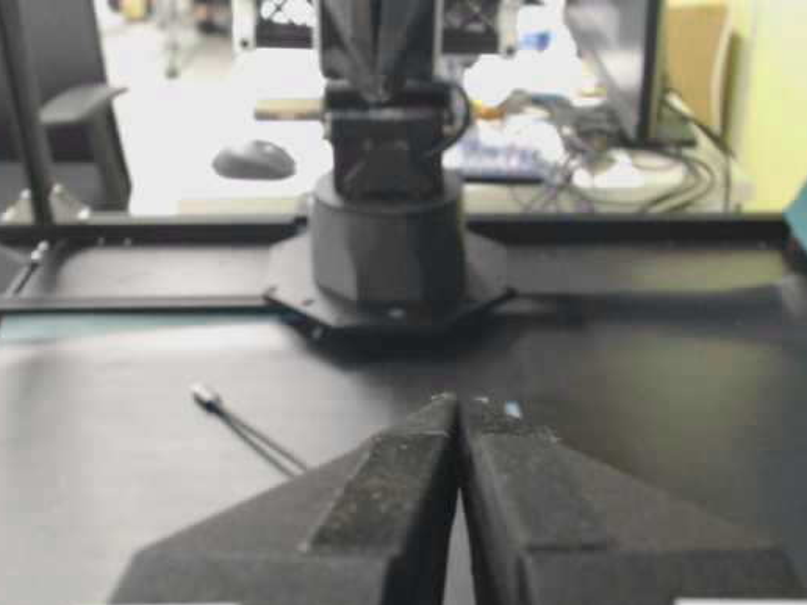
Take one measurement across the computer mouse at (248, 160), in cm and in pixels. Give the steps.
Real size ≈ 9.0 cm
Endpoints: (215, 160), (293, 160)
Apparent size = 293 − 215 = 78 px
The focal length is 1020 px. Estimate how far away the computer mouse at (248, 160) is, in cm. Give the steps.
Depth = focal length × real size ÷ apparent size = 1020 × 9.0 ÷ 78 = 117.7 cm
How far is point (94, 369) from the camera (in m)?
0.683
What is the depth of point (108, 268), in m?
0.825
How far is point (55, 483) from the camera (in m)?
0.576
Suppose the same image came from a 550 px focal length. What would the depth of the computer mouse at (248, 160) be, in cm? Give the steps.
Depth = focal length × real size ÷ apparent size = 550 × 9.0 ÷ 78 = 63.5 cm
